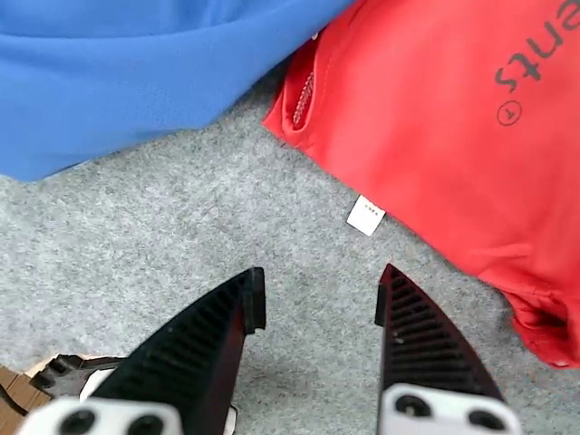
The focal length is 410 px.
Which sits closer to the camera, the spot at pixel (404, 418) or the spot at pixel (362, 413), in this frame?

spot at pixel (404, 418)

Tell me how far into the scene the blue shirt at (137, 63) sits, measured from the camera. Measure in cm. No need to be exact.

14

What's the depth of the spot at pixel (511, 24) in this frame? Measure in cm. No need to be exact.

17

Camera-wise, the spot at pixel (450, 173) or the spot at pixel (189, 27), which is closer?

spot at pixel (189, 27)

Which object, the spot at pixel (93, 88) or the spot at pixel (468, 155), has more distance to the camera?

spot at pixel (468, 155)

